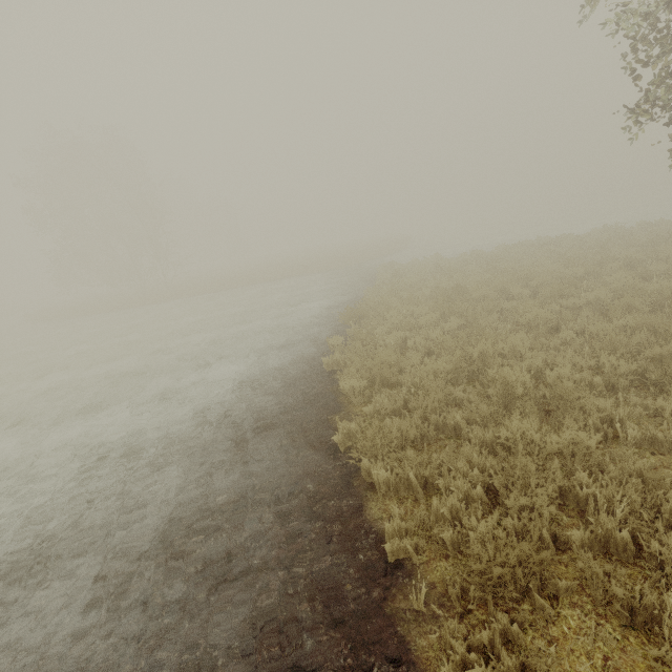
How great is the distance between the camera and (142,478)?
17.6ft

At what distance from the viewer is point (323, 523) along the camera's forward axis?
3.82 metres

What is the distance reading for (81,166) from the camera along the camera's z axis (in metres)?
33.6

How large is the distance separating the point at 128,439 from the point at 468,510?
6445 millimetres

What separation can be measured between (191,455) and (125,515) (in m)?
1.25

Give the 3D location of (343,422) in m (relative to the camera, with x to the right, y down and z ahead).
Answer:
(0.12, 1.30, 5.05)

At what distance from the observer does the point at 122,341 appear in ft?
54.3

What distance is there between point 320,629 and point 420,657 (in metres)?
0.82

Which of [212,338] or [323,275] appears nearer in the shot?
[212,338]

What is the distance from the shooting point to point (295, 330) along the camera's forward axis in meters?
12.0

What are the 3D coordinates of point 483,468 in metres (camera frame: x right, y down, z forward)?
(1.67, 1.50, 3.80)

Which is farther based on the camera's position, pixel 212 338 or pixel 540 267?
pixel 212 338

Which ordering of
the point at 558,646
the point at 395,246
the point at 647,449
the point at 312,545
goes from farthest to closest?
the point at 395,246, the point at 647,449, the point at 312,545, the point at 558,646

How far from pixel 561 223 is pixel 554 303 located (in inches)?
1227

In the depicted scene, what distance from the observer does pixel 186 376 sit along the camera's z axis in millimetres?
9641

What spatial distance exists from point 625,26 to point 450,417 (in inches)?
299

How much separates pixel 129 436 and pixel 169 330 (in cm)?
1120

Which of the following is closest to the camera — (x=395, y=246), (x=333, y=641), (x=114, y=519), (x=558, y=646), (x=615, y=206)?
(x=558, y=646)

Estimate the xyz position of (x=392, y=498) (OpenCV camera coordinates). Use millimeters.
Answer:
(663, 1914, 3965)

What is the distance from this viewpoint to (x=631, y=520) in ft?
9.25

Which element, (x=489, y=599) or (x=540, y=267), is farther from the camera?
(x=540, y=267)

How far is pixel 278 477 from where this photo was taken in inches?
186
